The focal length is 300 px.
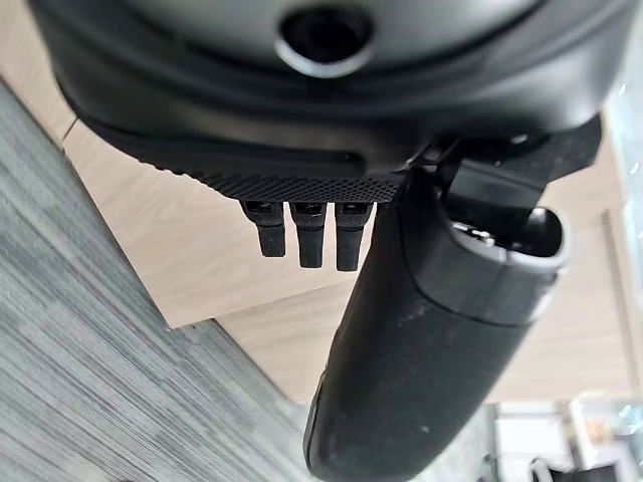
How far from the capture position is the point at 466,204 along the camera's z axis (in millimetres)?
56

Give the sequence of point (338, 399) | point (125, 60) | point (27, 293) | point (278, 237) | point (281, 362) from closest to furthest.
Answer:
point (125, 60)
point (338, 399)
point (278, 237)
point (27, 293)
point (281, 362)

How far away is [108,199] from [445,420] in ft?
2.392

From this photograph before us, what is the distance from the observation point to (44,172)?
0.607m

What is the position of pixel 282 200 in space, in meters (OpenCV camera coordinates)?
(-0.017, -0.016, 0.095)

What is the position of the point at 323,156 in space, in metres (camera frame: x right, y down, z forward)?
(-0.002, -0.018, 0.057)

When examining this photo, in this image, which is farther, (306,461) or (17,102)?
(17,102)

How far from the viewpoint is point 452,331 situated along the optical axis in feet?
0.184

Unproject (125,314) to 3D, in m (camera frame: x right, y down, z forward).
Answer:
(-0.451, 0.133, 0.658)

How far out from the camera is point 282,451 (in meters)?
0.889

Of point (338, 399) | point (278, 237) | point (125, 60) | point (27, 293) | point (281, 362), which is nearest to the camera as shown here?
point (125, 60)

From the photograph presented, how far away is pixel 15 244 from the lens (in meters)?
0.547

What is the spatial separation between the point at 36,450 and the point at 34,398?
8.4 cm

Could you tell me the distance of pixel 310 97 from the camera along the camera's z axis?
1.83 inches

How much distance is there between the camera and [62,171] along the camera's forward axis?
63.2 cm

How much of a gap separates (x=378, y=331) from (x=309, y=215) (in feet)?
0.276

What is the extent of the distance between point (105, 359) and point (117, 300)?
0.393 ft

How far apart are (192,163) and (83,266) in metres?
0.741

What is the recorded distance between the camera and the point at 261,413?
86.8 centimetres

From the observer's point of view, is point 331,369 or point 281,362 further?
point 281,362

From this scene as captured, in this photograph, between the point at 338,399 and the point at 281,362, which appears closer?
the point at 338,399

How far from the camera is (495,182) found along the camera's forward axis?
5.2 cm

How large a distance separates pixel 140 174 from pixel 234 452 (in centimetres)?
69.1
